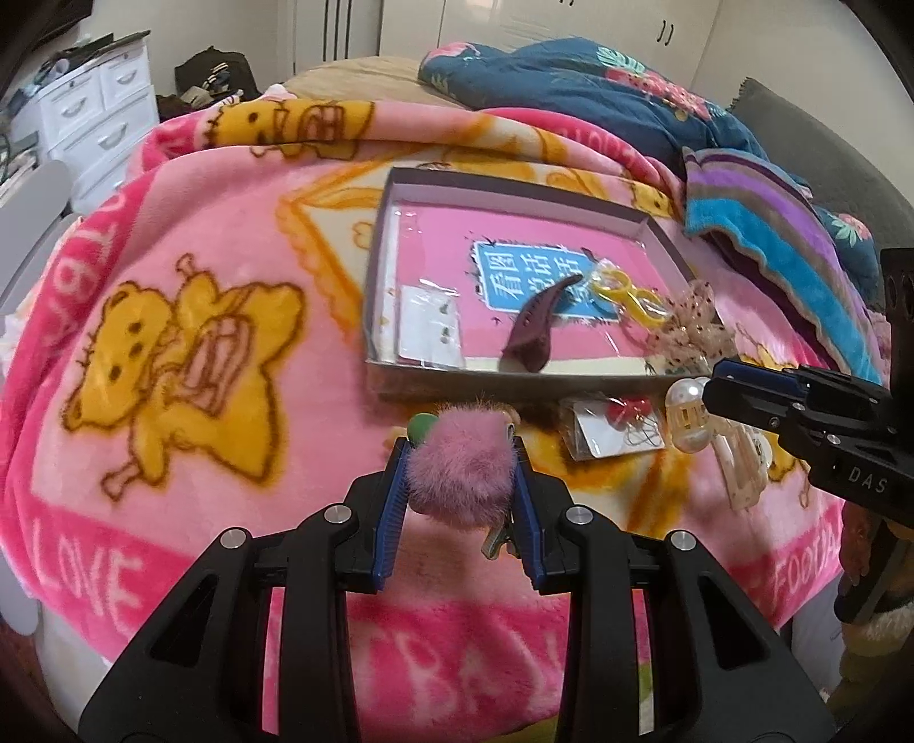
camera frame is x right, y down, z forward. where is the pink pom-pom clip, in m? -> (0.001, 0.028, 0.097)
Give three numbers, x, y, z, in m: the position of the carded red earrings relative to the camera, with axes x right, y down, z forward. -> (0.105, 0.036, 0.208)
